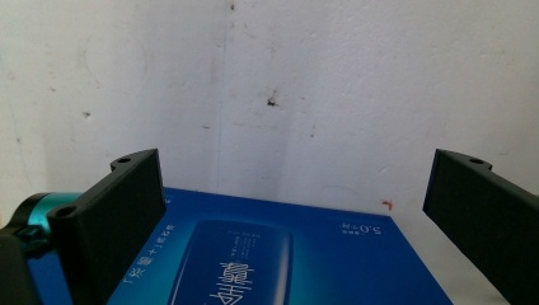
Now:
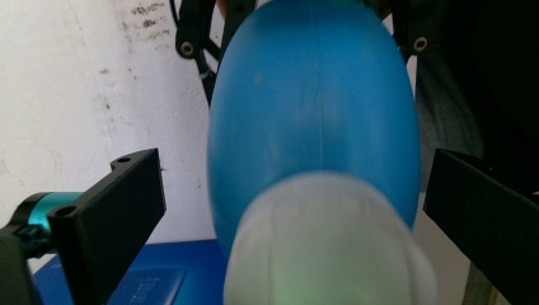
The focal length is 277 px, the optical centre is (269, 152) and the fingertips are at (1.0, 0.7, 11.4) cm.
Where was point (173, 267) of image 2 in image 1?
[269, 226]
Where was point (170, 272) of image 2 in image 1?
[270, 231]
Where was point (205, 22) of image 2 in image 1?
out of view
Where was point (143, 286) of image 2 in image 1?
[240, 240]
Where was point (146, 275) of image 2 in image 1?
[239, 227]
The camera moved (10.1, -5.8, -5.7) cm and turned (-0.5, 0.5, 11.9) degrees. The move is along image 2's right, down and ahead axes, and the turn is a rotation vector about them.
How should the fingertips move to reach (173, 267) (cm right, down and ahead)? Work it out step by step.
Match in image 1: (269, 226)
Lens distortion: small
Corrected for the turn = (269, 226) rotated by (0.5, -0.5, -11.9) degrees = (282, 222)
Shift in x = 282 − 173 = 109 px
Pixels from centre = 282 − 269 = 13 px
Depth = (focal length × move right − pixels from centre × move ahead) / shift = (277 × 10.1 − 13 × (-5.7)) / 109 = (2797.7 − (-74.1)) / 109 = 2871.8 / 109 = 26.3 cm
Right of the camera = (x − centre x) × depth / focal length = (173 − 269) × 26.3 / 277 = -9.1 cm
Down from the camera = (y − centre y) × depth / focal length = (267 − 152) × 26.3 / 277 = 10.9 cm
From the fingertips = (right, down, depth) − fingertips = (-9.1, 10.9, 26.3) − (1.0, 0.7, 11.4) = (-10.1, 10.2, 14.9) cm
Between the fingers? no
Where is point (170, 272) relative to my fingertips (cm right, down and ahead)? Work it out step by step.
Match in image 1: (270, 231)
Lens distortion: small
Corrected for the turn = (270, 231) rotated by (0.5, -0.5, -11.9) degrees = (284, 227)
Shift in x = 284 − 170 = 114 px
Pixels from centre = 284 − 269 = 15 px
Depth = (focal length × move right − pixels from centre × move ahead) / shift = (277 × 10.1 − 15 × (-5.7)) / 114 = (2797.7 − (-85.5)) / 114 = 2883.2 / 114 = 25.3 cm
Right of the camera = (x − centre x) × depth / focal length = (170 − 269) × 25.3 / 277 = -9.0 cm
Down from the camera = (y − centre y) × depth / focal length = (272 − 152) × 25.3 / 277 = 11.0 cm
From the fingertips = (right, down, depth) − fingertips = (-9.0, 11.0, 25.3) − (1.0, 0.7, 11.4) = (-10.0, 10.3, 13.9) cm
Between the fingers? no
